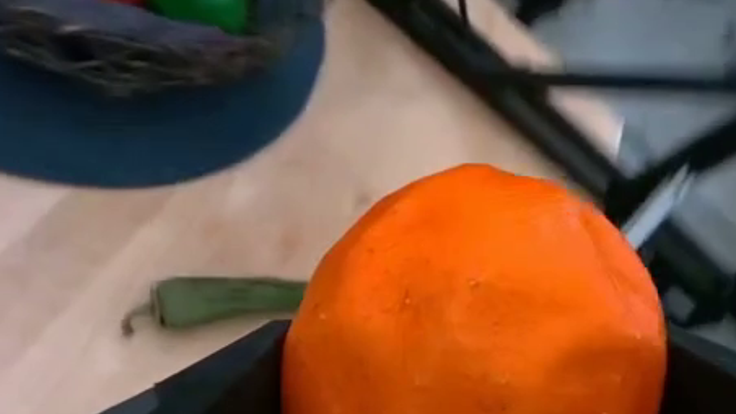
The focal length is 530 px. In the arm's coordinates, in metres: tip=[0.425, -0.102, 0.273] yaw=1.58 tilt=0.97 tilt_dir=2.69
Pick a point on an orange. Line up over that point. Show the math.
Orange: at (476, 354)
Where the gripper would land: (463, 344)
Error right in the image ≈ -0.020 m (measured in the arm's xy plane; from this camera angle, the point appears right of the landing spot)
Error up in the image ≈ -0.013 m
Image right, in the arm's axes = (cos(yaw), sin(yaw)) = (cos(1.58), sin(1.58)) = (-0.009, 1.000)
Image up, in the arm's axes = (-sin(yaw), cos(yaw)) = (-1.000, -0.009)
Move = error right × image right + error up × image up = -0.020 × (-0.009, 1.000) + (-0.013) × (-1.000, -0.009) = (0.013, -0.020) m
Target = tip + move = (0.425, -0.102) + (0.013, -0.020) = (0.438, -0.122) m
Length of the move = √(0.013² + (-0.020)²) = 0.024 m
Lined up already (within 0.02 m)? 0.024 ≥ 0.02, so no
